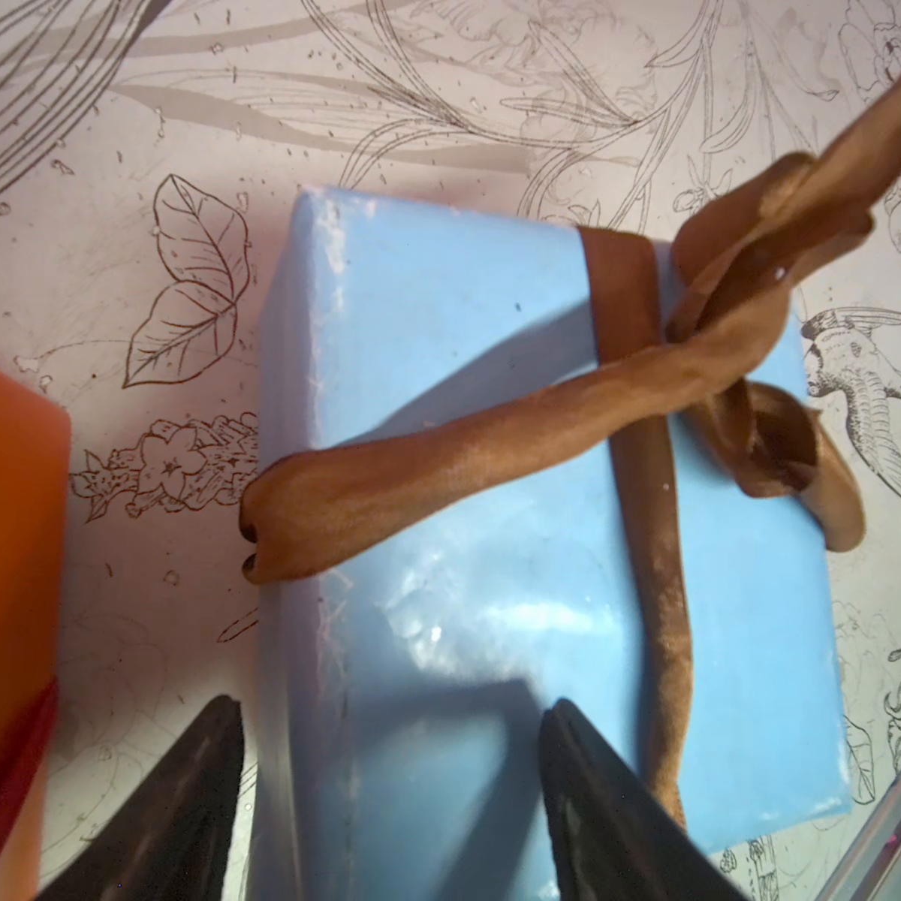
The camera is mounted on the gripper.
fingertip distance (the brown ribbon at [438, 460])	49 mm
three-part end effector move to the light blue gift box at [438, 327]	Right: 8 mm / up: 62 mm / forward: 35 mm
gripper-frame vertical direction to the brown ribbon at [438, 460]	Up
